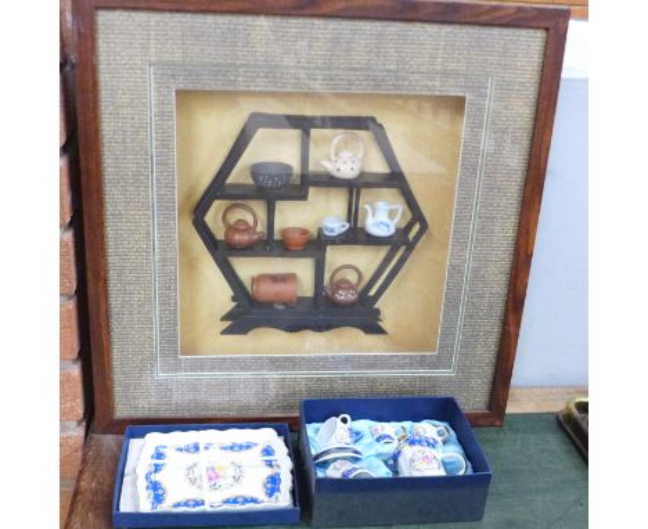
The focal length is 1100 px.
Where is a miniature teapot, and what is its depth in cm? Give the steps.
Location: (345, 158)
Opposite edges: (338, 177), (353, 133)
Size in the image = √((353 − 338)² + (177 − 133)²) = 46 px
Real size ≈ 4.8 cm
Distance = focal length × real size ÷ size in the image = 1100 × 4.8 ÷ 46 = 114.8 cm
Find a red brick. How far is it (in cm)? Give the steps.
Location: (64, 193)
Opposite edges: (64, 154), (64, 226)
Size in the image = 226 − 154 = 72 px
Real size ≈ 7.1 cm
Distance = focal length × real size ÷ size in the image = 1100 × 7.1 ÷ 72 = 108.5 cm
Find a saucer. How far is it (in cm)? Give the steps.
Location: (337, 456)
Opposite edges: (313, 459), (362, 454)
Size in the image = √((362 − 313)² + (459 − 454)²) = 49 px
Real size ≈ 4.9 cm
Distance = focal length × real size ÷ size in the image = 1100 × 4.9 ÷ 49 = 110.0 cm
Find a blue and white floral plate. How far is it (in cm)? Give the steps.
Location: (213, 471)
Opposite edges: (136, 472), (291, 468)
Size in the image = √((291 − 136)² + (472 − 468)²) = 155 px
Real size ≈ 15.5 cm
Distance = focal length × real size ÷ size in the image = 1100 × 15.5 ÷ 155 = 110.0 cm
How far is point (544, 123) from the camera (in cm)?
111.3
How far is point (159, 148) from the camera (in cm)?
108.0
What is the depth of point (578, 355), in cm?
131.3
